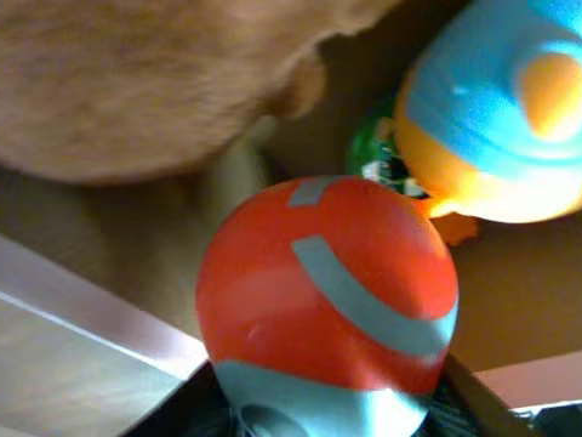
need width of the red ball
Report lengths in cm. Roughly is fine. Reply in plain English.
=> About 5 centimetres, judging by the image.
The brown plush toy is how far from the camera, in cm? Roughly is fine. Reply in plain English.
=> Roughly 7 centimetres from the viewpoint.
